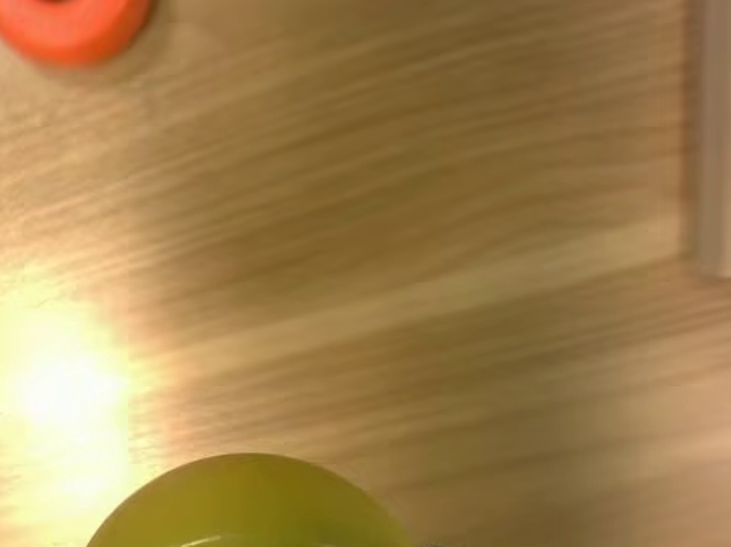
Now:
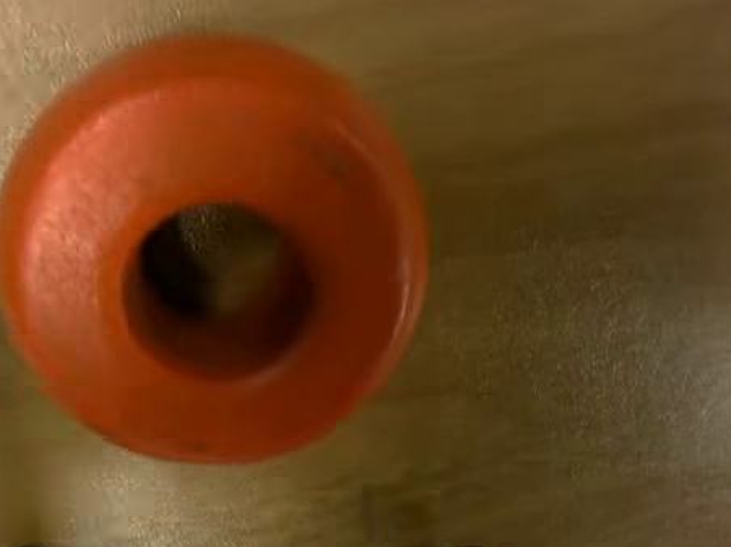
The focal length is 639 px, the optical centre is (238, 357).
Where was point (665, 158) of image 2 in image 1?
out of view
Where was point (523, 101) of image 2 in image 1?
out of view
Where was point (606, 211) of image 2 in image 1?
out of view
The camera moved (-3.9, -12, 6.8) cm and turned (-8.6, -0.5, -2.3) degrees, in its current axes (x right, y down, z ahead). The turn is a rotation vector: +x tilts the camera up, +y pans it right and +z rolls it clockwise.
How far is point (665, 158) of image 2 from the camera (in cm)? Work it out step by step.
Match in image 1: out of view, so can't triangulate
Estimated depth ≈ 7.4 cm
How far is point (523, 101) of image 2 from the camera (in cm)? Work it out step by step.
Match in image 1: out of view, so can't triangulate
Estimated depth ≈ 7.1 cm
